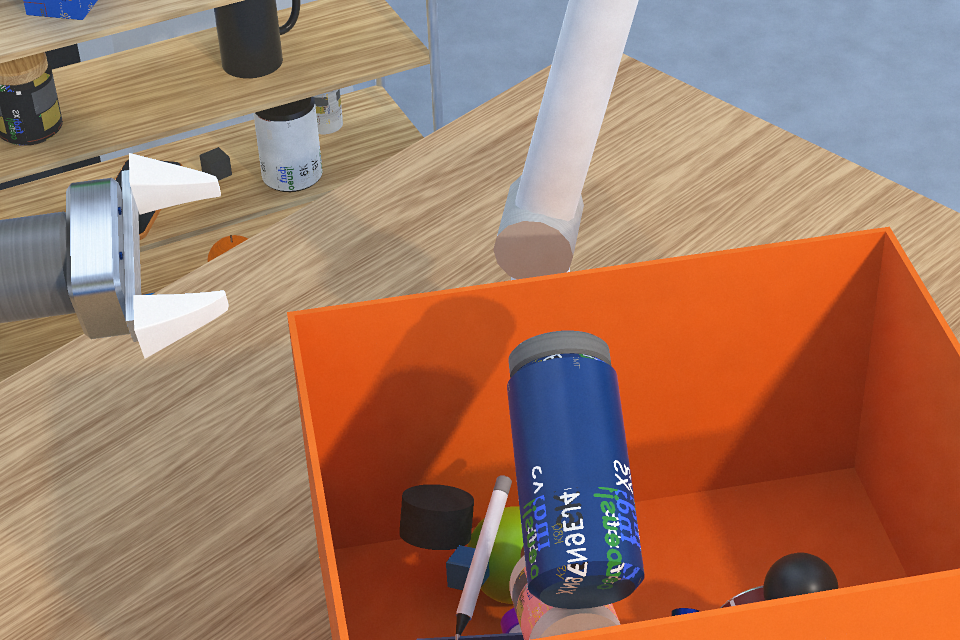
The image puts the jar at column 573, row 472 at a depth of 1.04 m.
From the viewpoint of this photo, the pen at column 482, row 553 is 1.19 m away.
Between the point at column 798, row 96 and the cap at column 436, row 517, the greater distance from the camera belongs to the point at column 798, row 96.
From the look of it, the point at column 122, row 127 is 2.09 m from the camera.
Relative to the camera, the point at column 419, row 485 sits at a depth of 1.26 m.
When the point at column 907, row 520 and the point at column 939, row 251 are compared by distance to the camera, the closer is the point at column 907, row 520.
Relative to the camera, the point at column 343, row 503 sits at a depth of 1.28 m.
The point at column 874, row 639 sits 1.00 m from the camera.
